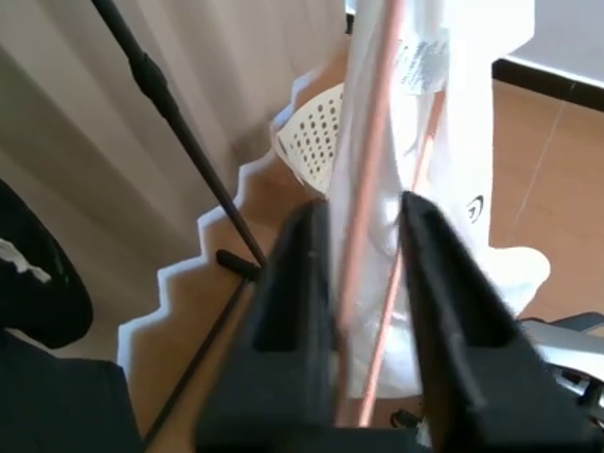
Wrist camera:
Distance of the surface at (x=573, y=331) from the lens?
0.866 m
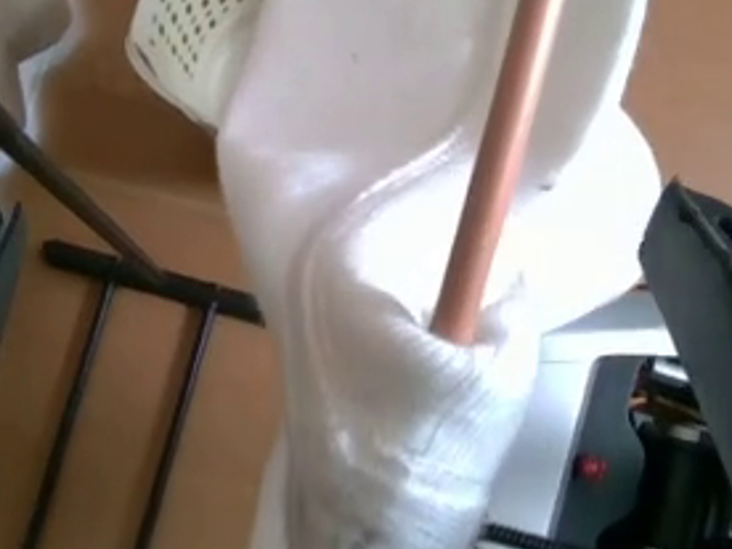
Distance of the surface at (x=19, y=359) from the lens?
1.314 m
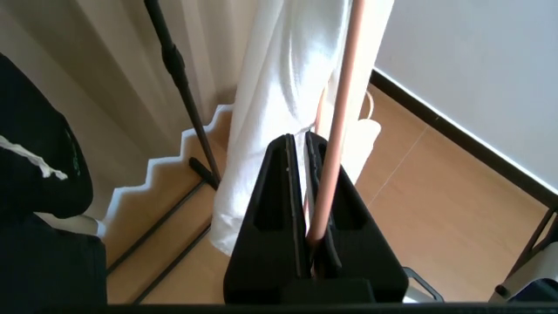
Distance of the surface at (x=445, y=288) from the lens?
1.110 m
